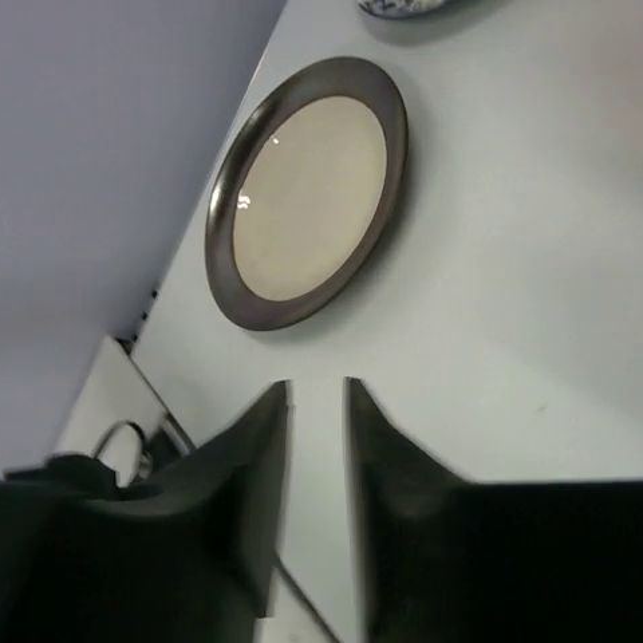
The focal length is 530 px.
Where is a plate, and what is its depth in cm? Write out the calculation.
Pixel: (302, 206)
Endpoints: (231, 319), (377, 66)
Apparent size = √((377 - 231)² + (319 - 66)²) = 292 px
Actual size ≈ 22.3 cm
Depth = focal length · actual size / apparent size = 530 · 22.3 / 292 = 40.5 cm
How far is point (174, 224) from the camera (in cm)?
63.4
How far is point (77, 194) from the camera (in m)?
0.554
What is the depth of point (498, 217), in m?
0.312
